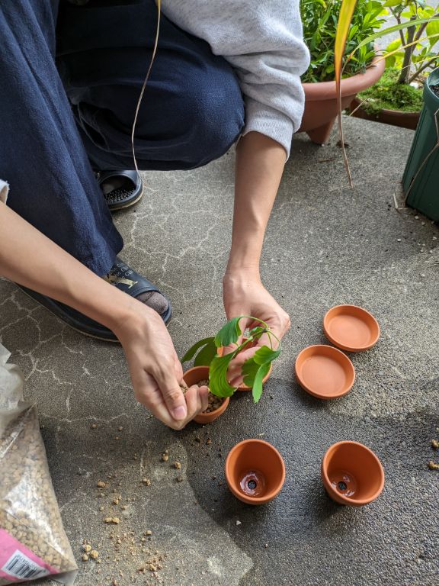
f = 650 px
The terracotta saucer near (325, 371) lies at roughly 0.81 m from the camera.
Along the camera's viewing axis, the large planter pot near (328, 101) is 1.00 m out.
Of the two, the empty terracotta pot near (254, 471) and the surface at (359, 246), the farther is the surface at (359, 246).
The distance between the camera and the surface at (389, 374) comes out to 0.82 m.
For the surface at (194, 69) versus the surface at (56, 349), the deeper object is the surface at (56, 349).
The distance from the terracotta saucer near (325, 371) to the large planter pot near (328, 101) is 0.43 m.
